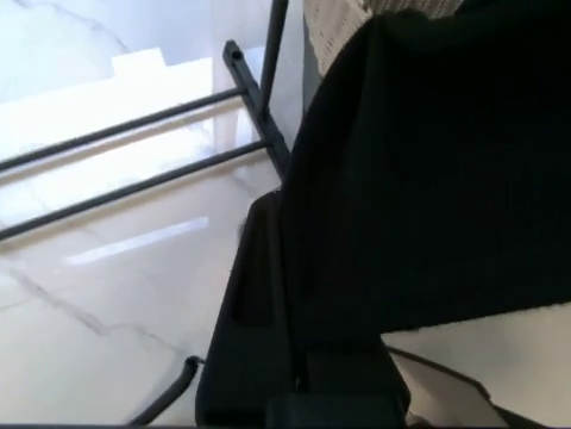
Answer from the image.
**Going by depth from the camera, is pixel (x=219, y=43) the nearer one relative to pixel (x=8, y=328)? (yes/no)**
No

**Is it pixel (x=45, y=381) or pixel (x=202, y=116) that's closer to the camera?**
Pixel (x=45, y=381)

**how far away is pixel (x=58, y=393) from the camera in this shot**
Approximately 60.9 centimeters

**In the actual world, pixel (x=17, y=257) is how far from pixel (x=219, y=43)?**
Approximately 64.8 centimeters

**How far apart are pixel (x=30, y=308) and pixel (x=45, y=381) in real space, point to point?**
Approximately 13.2 centimeters

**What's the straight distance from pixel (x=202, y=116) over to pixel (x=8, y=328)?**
Approximately 55.6 centimeters

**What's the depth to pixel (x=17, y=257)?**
Approximately 66.8 centimeters

